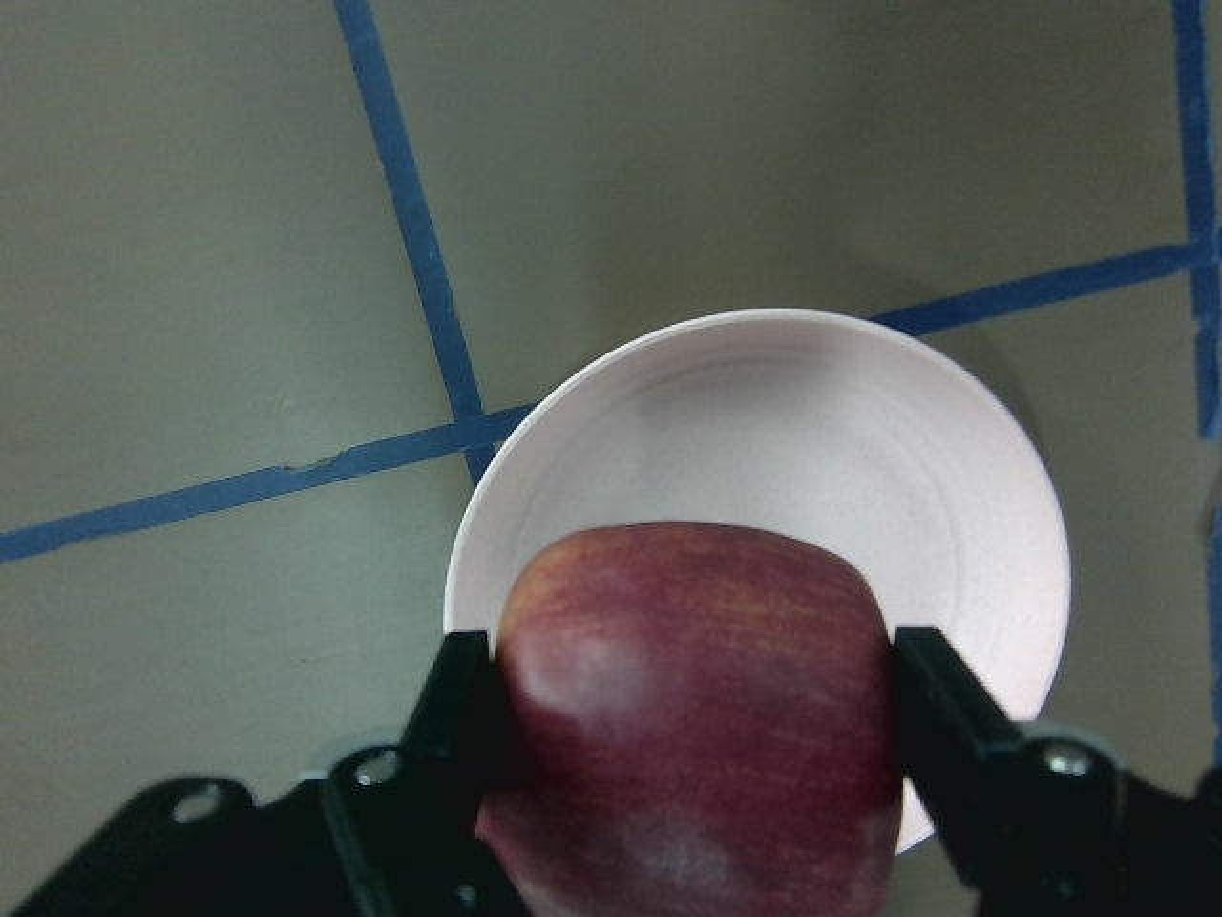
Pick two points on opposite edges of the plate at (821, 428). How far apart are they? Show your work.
Physical span ≈ 17.5 cm
Edges: (501, 450), (1063, 538)
Apparent span = √((1063 - 501)² + (538 - 450)²) = 569 px
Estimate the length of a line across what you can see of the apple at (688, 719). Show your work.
Physical span ≈ 6.0 cm
Edges: (514, 719), (890, 719)
Apparent span = 890 - 514 = 376 px
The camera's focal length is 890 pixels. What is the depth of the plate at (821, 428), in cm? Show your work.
Depth = focal length × physical span / apparent span = 890 × 17.5 / 569 = 27.4 cm
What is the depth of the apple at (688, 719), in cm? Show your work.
Depth = focal length × physical span / apparent span = 890 × 6.0 / 376 = 14.2 cm
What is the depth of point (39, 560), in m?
0.297
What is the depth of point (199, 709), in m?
0.312
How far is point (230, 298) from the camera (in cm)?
27.7
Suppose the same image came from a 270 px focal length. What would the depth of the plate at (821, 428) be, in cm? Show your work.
Depth = focal length × physical span / apparent span = 270 × 17.5 / 569 = 8.3 cm
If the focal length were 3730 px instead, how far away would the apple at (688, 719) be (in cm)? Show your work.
Depth = focal length × physical span / apparent span = 3730 × 6.0 / 376 = 59.5 cm
